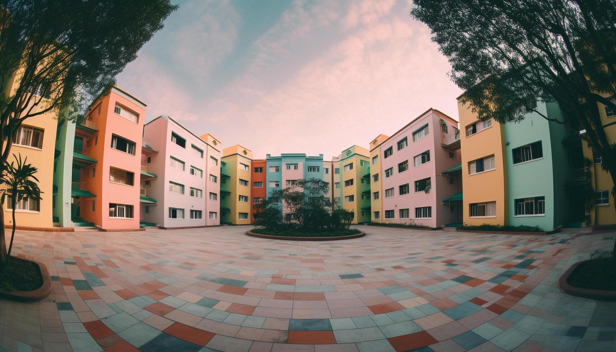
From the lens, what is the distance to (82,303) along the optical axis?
4.16m

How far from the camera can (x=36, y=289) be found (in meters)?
4.17

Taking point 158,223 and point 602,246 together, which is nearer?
point 602,246

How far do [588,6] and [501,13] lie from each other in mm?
1644

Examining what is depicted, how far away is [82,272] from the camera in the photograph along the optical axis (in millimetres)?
5723

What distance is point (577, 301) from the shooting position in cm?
425

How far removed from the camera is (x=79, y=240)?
11.2 meters

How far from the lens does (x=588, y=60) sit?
6438mm

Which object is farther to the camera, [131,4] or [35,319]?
[131,4]

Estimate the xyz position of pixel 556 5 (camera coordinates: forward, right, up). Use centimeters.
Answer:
(553, 622, 427)

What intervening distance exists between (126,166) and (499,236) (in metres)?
29.1

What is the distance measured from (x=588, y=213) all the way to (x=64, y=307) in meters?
22.5

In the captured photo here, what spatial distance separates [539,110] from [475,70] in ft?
41.2

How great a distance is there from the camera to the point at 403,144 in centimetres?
2812

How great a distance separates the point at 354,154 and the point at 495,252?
104 ft

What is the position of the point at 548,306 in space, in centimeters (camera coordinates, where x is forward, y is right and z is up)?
(424, 461, -250)

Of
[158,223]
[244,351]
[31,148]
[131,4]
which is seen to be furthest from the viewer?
[158,223]

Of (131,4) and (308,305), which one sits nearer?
(308,305)

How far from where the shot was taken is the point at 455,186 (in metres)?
23.3

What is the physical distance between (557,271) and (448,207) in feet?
60.6

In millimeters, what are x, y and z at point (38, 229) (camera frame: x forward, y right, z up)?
(13555, -16520, -3293)

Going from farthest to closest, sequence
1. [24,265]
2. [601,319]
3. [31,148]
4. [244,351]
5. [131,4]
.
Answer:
[31,148] > [131,4] > [24,265] > [601,319] > [244,351]

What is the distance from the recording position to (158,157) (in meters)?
24.7
